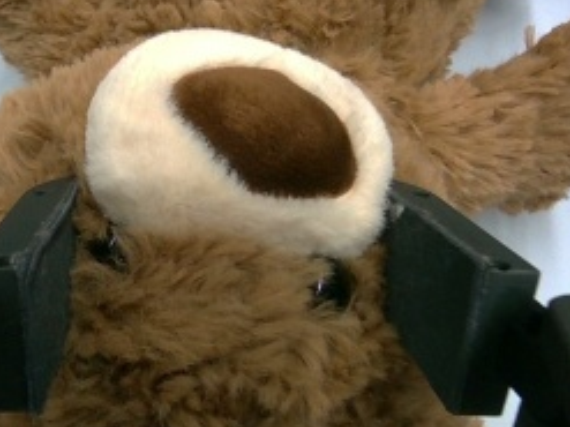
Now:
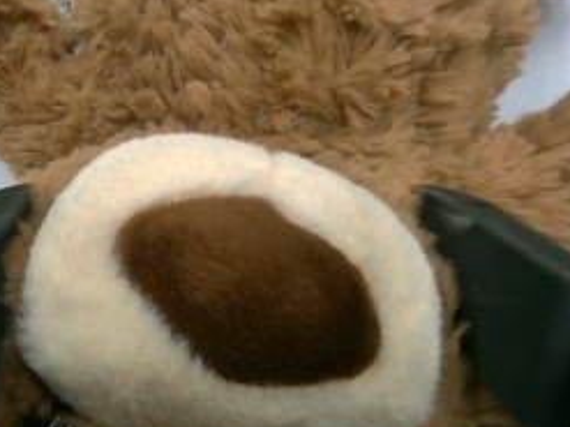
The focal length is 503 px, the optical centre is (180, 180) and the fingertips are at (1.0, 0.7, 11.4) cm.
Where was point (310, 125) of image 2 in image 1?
[301, 43]
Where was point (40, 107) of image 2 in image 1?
[62, 19]
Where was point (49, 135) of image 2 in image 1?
[69, 44]
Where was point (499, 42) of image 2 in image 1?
out of view
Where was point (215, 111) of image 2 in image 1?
[225, 24]
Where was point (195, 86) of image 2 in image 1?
[209, 2]
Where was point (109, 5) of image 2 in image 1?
out of view
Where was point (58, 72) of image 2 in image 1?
out of view
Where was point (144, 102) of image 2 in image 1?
[163, 14]
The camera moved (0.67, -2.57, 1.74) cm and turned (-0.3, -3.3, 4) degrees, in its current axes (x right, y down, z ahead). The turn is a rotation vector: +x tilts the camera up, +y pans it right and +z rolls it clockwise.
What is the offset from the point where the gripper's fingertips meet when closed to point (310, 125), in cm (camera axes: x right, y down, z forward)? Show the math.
Match in image 1: (301, 43)
Lens distortion: small
Without the rotation = (301, 43) rotated by (0.3, 3.3, -4) degrees = (322, 29)
Shift in y = 29 - 125 = -96 px
Pixels from centre = 29 - 180 = -151 px
Depth = (focal length · move down - pixels from centre · move ahead) / shift = (503 · (-2.57) - (-151) · 1.74) / (-96) = (-1292.71 - (-262.74)) / (-96) = -1029.97 / (-96) = 10.7 cm
Right of the camera = (x - centre x) · depth / focal length = (310 - 180) · 10.7 / 503 = 2.8 cm
Down from the camera = (y - centre y) · depth / focal length = (125 - 180) · 10.7 / 503 = -1.2 cm
Offset = (right, down, depth) - fingertips = (2.8, -1.2, 10.7) - (1.0, 0.7, 11.4) = (1.8, -1.9, -0.7) cm
Would the fingertips close on that exact spot? no
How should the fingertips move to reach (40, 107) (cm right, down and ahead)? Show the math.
Match in image 1: (62, 19)
Lens distortion: small
Without the rotation = (62, 19) rotated by (0.3, 3.3, -4) degrees = (81, 26)
Shift in y = 26 - 107 = -81 px
Pixels from centre = 26 - 180 = -154 px
Depth = (focal length · move down - pixels from centre · move ahead) / shift = (503 · (-2.57) - (-154) · 1.74) / (-81) = (-1292.71 - (-267.96)) / (-81) = -1024.75 / (-81) = 12.7 cm
Right of the camera = (x - centre x) · depth / focal length = (40 - 180) · 12.7 / 503 = -3.5 cm
Down from the camera = (y - centre y) · depth / focal length = (107 - 180) · 12.7 / 503 = -1.8 cm
Offset = (right, down, depth) - fingertips = (-3.5, -1.8, 12.7) - (1.0, 0.7, 11.4) = (-4.5, -2.5, 1.3) cm
Would the fingertips close on that exact spot? no
